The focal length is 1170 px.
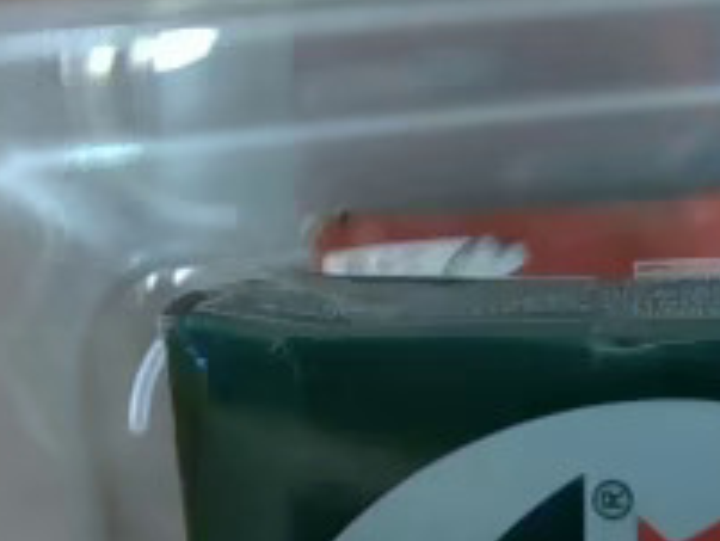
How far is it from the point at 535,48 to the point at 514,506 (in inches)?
6.56

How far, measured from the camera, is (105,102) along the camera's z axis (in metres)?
0.228

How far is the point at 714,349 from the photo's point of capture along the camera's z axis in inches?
2.50

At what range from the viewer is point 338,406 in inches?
2.77

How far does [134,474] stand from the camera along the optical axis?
21.8cm

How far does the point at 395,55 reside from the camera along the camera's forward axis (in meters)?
0.224

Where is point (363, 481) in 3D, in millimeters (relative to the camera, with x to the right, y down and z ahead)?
(0, 13, 70)

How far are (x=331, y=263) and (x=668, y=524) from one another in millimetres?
122

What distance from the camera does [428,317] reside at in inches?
2.78

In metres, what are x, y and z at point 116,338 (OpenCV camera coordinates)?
(-0.041, 0.013, 0.222)

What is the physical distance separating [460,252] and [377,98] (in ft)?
0.165

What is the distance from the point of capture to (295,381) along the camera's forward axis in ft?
0.233

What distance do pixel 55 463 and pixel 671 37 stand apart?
0.444ft

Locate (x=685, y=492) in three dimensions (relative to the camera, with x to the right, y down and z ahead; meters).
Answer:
(0.019, 0.013, 0.064)

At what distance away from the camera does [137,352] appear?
0.221 meters

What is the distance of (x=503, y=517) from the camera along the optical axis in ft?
0.222
